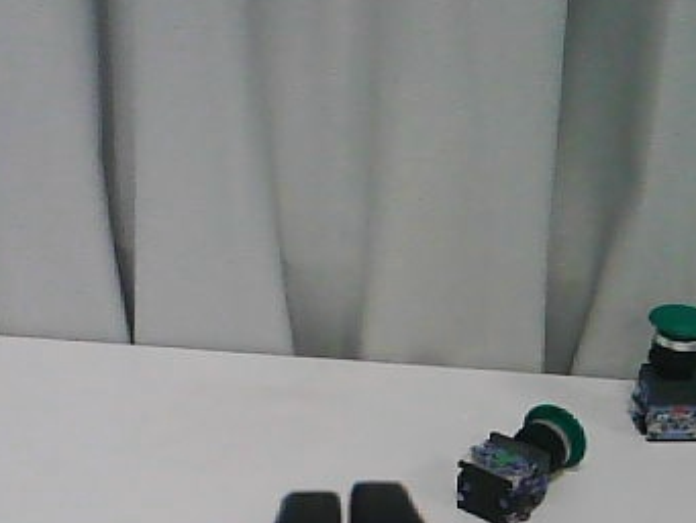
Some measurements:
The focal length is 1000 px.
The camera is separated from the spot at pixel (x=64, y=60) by 62.2 centimetres.
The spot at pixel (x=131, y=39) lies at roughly 61.3 centimetres from the camera.
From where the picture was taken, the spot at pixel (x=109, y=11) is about 61.9 centimetres away.
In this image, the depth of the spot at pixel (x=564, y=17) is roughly 58.3 centimetres.
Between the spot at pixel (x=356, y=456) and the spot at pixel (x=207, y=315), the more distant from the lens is the spot at pixel (x=207, y=315).
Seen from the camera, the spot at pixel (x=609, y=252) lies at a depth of 63.0 centimetres.
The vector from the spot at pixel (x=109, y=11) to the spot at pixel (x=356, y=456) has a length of 30.6 centimetres.
